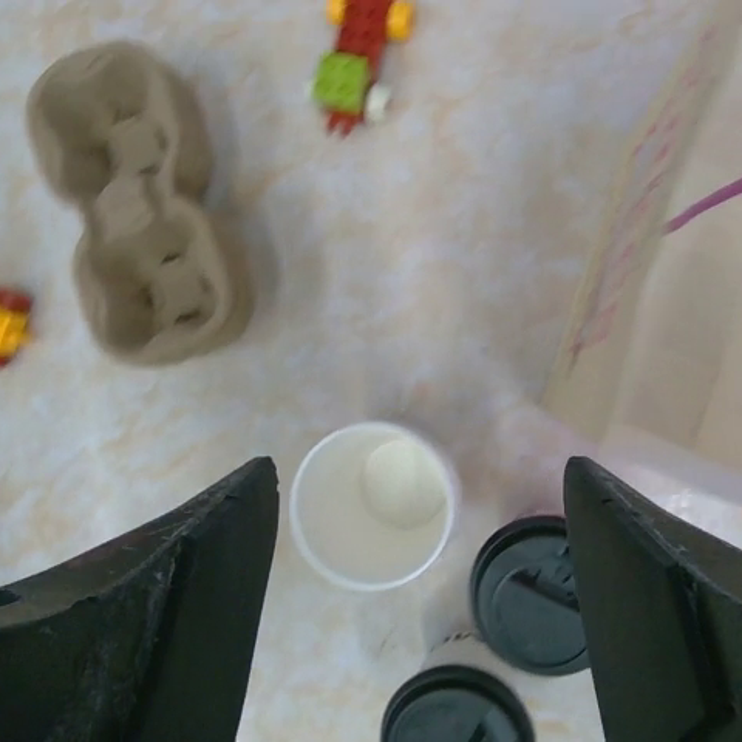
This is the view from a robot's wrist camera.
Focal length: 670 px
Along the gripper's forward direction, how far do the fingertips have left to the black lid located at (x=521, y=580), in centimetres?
7.3 centimetres
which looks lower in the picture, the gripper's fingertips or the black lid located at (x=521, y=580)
The black lid located at (x=521, y=580)
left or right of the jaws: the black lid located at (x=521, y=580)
Right
